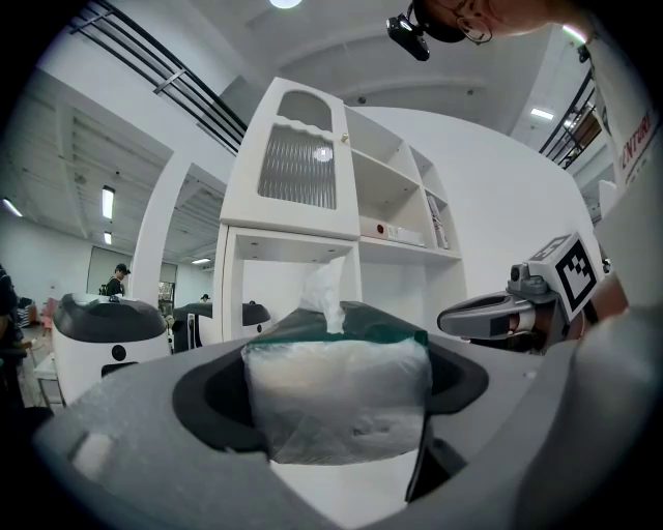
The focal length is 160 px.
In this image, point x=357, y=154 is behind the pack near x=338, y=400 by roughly 16.1 inches.
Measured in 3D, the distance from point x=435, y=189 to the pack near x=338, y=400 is 42.7 inches.
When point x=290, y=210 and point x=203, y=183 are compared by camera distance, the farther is point x=203, y=183.
